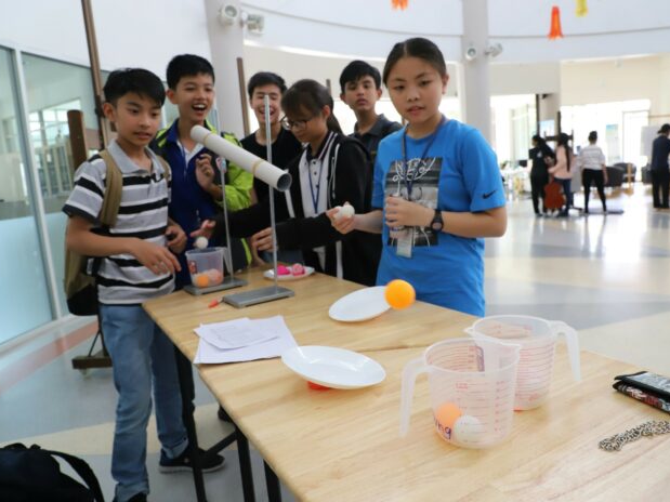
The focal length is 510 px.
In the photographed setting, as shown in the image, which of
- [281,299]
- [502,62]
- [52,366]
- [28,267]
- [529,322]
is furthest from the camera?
[502,62]

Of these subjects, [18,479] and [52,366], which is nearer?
[18,479]

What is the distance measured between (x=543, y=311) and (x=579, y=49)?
7639 millimetres

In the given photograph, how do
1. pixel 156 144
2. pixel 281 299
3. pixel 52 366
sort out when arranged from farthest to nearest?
1. pixel 52 366
2. pixel 156 144
3. pixel 281 299

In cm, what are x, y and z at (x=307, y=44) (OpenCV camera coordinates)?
(-38, -287, 711)

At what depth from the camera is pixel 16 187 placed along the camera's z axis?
3.75m

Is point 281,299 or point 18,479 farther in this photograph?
point 281,299

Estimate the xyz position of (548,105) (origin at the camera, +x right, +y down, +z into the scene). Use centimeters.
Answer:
(535, -365, 1272)

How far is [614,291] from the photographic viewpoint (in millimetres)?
3910

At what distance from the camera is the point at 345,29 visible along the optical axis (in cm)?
755

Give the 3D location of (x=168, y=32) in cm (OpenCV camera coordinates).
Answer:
(-160, -209, 491)

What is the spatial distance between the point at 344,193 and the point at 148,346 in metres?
0.83

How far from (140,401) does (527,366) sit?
1267 mm

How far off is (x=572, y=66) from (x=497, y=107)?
2.35 meters

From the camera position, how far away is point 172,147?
6.17 feet

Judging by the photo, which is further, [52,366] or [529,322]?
[52,366]

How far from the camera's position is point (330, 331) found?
1.22 meters

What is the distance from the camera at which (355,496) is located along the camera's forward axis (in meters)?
0.62

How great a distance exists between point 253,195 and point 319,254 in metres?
0.41

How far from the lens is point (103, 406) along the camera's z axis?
2.56 metres

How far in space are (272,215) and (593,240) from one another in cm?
552

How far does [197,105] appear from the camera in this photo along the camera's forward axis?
1830mm

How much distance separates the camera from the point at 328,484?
25.3 inches
